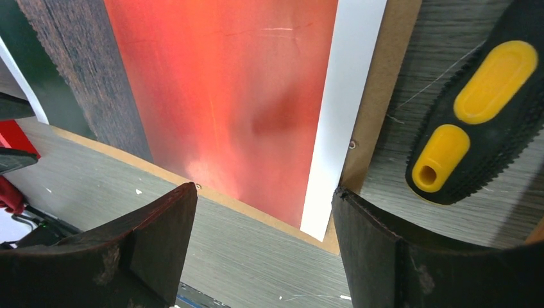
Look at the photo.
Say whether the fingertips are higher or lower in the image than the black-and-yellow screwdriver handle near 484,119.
lower

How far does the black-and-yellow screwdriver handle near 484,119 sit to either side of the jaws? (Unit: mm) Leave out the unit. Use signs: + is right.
+67

